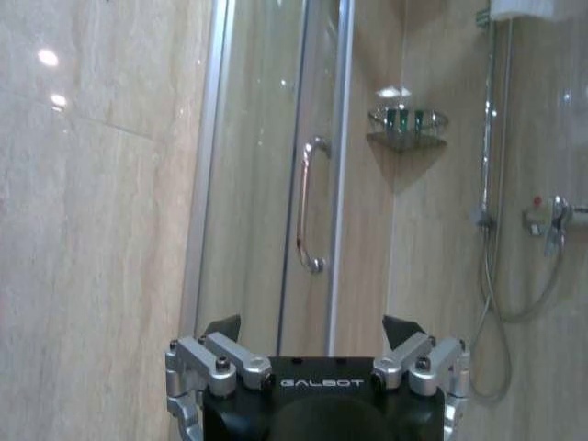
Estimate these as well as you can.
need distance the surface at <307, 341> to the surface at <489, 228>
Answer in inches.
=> ~25.8 inches
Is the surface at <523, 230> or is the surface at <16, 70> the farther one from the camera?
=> the surface at <523, 230>
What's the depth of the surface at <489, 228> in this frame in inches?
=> ~37.6 inches
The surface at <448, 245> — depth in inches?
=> ~42.3 inches
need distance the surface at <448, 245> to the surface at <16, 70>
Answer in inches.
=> ~48.4 inches
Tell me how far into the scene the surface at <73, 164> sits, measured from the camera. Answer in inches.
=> ~24.5 inches
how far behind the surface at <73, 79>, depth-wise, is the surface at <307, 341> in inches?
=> ~15.1 inches
